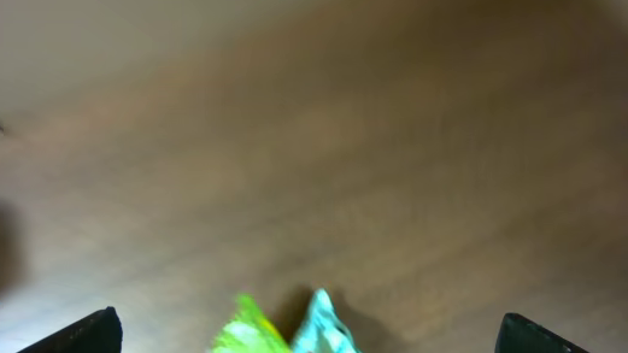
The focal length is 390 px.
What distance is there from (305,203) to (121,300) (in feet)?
0.691

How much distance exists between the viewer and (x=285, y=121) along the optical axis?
45.1cm

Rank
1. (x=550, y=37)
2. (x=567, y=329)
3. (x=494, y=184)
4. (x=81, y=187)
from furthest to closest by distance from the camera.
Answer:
(x=550, y=37) > (x=81, y=187) > (x=494, y=184) > (x=567, y=329)

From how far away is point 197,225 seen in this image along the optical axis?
0.410 metres

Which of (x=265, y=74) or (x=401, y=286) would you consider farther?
(x=265, y=74)

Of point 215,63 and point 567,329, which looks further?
point 215,63

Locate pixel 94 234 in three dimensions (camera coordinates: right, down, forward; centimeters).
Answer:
(-23.7, 6.3, 41.5)

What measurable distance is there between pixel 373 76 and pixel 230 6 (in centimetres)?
17.9

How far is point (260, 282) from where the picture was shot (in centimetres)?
38.2

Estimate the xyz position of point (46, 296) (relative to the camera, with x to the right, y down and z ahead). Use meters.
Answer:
(-0.276, 0.124, 0.392)

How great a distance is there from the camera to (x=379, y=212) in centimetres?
40.1

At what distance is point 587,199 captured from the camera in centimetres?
39.0

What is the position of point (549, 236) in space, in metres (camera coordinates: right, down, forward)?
(0.229, 0.059, 0.379)

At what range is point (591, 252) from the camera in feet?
1.216

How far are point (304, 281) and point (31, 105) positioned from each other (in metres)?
0.363

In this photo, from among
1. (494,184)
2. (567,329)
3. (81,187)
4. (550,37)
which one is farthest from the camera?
(550,37)

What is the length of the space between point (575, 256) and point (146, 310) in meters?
0.419

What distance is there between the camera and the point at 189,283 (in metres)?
0.387

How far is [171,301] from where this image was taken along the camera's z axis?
15.01 inches

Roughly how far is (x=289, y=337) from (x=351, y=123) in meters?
0.235

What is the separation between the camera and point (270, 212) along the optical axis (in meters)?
0.410

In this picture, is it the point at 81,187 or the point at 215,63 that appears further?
the point at 215,63

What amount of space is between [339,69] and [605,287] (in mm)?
351
